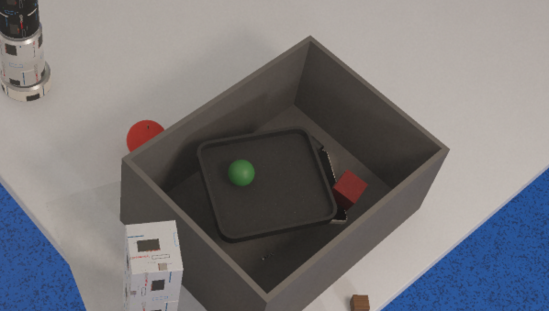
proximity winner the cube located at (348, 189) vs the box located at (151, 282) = The box
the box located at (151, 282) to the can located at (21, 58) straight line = 0.50 m
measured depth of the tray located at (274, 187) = 1.37 m
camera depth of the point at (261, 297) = 1.20 m
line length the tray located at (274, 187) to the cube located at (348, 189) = 0.11 m
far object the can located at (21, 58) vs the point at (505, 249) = The point at (505, 249)
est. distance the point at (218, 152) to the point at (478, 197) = 0.48 m
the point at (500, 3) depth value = 1.86 m
